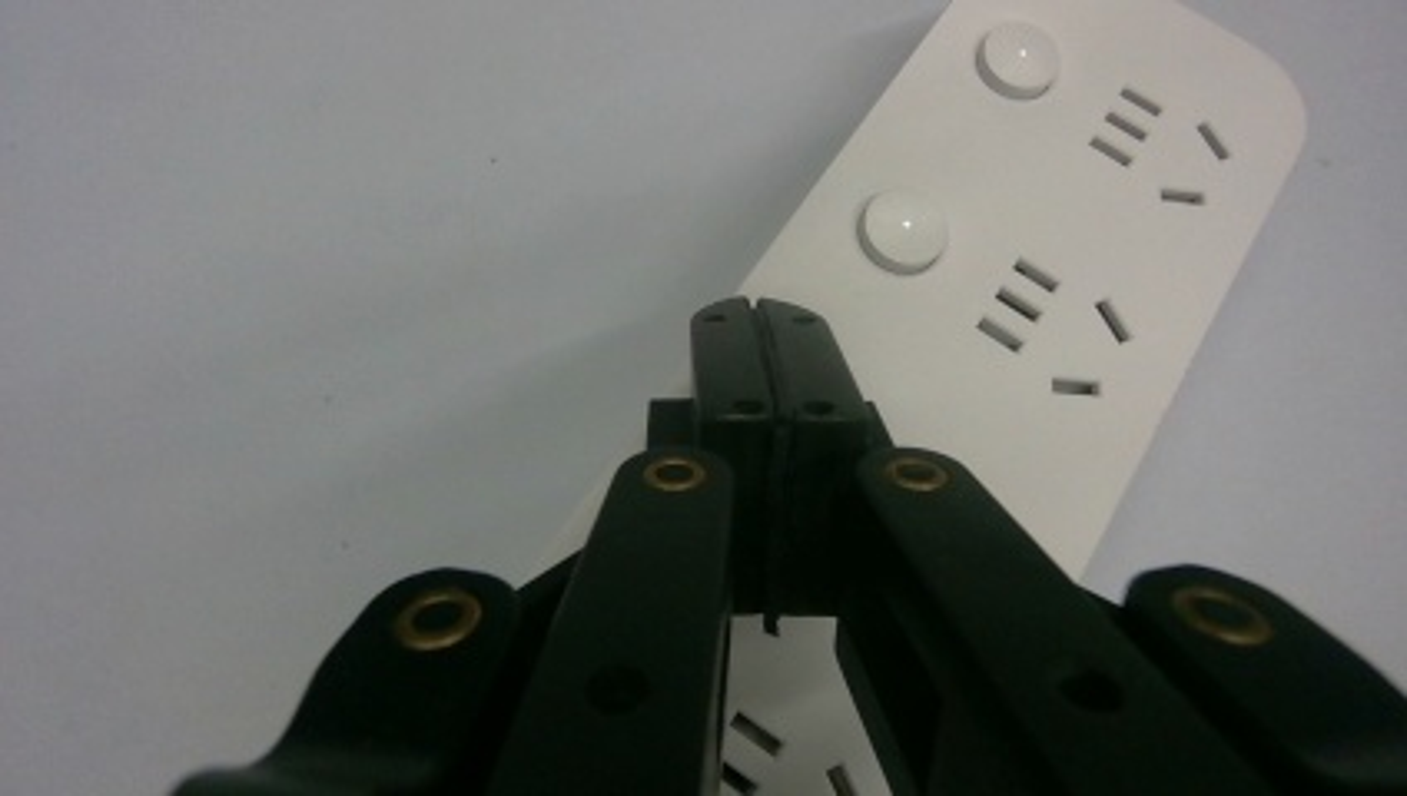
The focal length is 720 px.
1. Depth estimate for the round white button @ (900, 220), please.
Close to 12.0 cm.
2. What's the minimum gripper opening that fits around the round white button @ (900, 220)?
1.4 cm or so.
